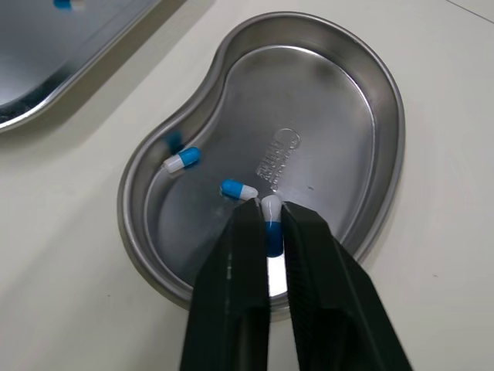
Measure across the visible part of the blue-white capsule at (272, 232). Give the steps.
True span ~ 2.0 cm
Edges: (271, 195), (273, 256)
Apparent span = sqrt((273 - 271)**2 + (256 - 195)**2) = 61 px
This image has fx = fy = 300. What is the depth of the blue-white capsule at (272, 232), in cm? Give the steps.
Depth = focal length * true span / apparent span = 300 * 2.0 / 61 = 9.8 cm
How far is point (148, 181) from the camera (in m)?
0.144
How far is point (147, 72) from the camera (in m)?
0.176
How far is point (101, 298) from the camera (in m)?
0.133
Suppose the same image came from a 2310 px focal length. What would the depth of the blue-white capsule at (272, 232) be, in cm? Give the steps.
Depth = focal length * true span / apparent span = 2310 * 2.0 / 61 = 75.7 cm
